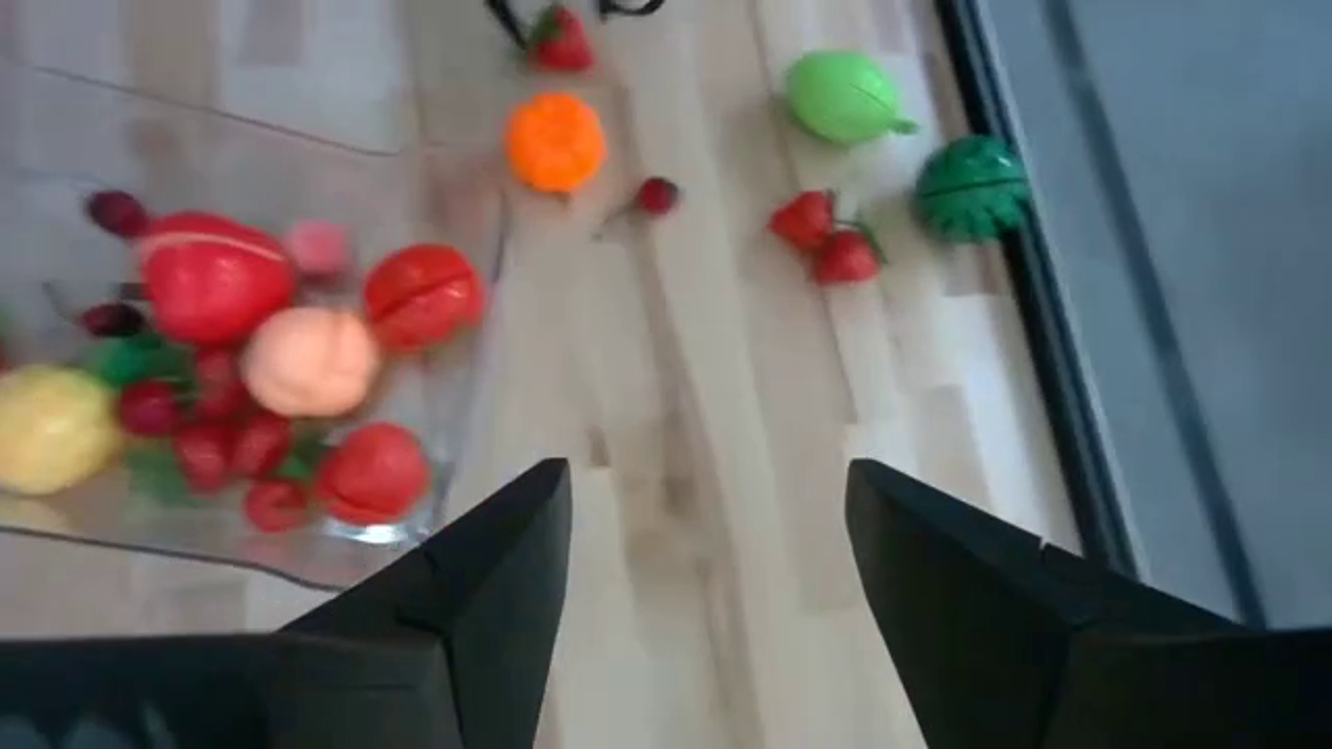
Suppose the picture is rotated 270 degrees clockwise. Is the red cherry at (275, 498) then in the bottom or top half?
bottom
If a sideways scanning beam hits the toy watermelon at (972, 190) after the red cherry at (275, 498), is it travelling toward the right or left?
right
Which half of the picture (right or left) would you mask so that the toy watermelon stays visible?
left
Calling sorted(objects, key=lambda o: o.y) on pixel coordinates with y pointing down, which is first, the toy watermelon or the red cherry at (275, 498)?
the toy watermelon
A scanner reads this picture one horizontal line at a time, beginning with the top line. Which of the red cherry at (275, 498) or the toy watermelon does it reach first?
the toy watermelon
